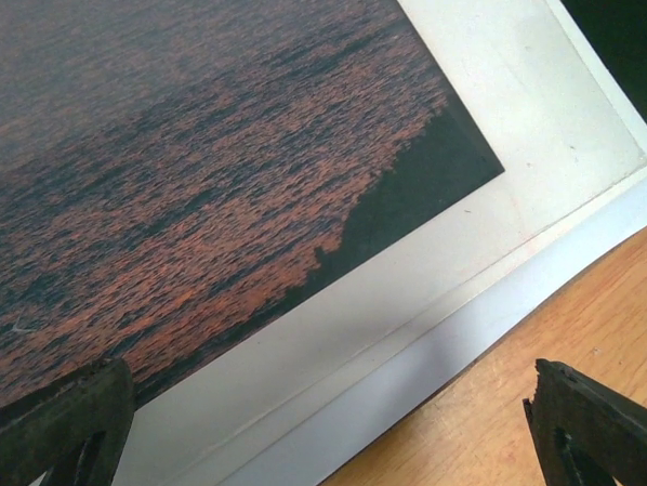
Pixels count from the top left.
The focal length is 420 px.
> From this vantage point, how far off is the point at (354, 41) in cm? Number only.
15.6
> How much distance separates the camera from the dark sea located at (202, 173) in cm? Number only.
14.0
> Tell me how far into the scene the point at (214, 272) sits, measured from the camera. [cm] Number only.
13.7
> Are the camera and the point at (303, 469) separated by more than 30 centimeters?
No
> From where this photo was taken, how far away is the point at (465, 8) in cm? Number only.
16.4
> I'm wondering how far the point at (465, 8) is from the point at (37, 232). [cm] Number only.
17.3
